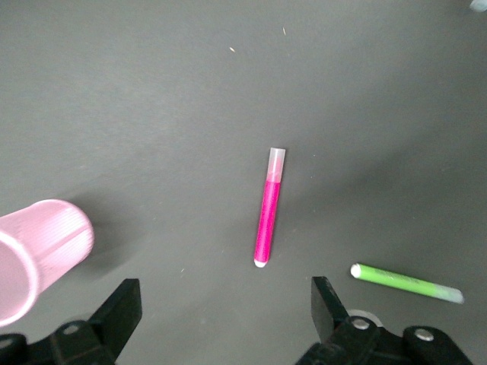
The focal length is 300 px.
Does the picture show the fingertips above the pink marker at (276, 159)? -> no
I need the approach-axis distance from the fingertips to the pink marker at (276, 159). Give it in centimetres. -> 15.5 cm
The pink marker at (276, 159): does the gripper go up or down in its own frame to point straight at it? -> up
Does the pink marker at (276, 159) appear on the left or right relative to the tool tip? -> right
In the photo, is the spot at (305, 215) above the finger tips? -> yes
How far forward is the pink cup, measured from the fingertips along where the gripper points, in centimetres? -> 10.2 cm
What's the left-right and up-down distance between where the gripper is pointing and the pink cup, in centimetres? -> 17.1 cm left / 0.6 cm up
